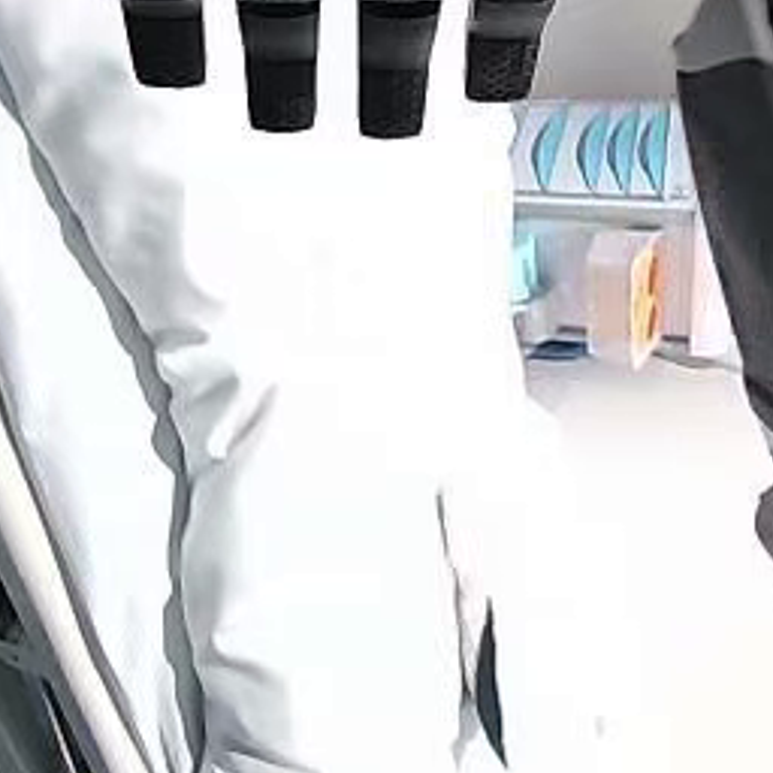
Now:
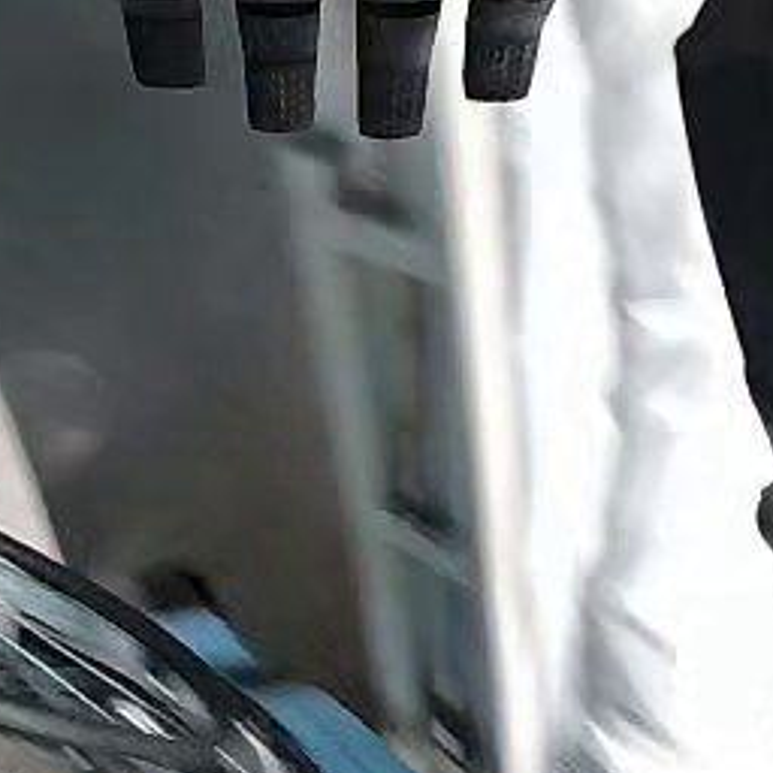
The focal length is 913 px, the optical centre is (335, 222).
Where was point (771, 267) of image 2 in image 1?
on the gripper
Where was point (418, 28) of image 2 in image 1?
on the gripper
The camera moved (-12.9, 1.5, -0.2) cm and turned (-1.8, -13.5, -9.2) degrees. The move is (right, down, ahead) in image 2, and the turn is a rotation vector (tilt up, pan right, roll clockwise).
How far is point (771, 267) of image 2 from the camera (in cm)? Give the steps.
Same point in image 1: it moves with the camera, so can't triangulate
Estimated depth ≈ 7.5 cm
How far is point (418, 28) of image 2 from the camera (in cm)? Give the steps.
Same point in image 1: it moves with the camera, so can't triangulate
Estimated depth ≈ 14.9 cm
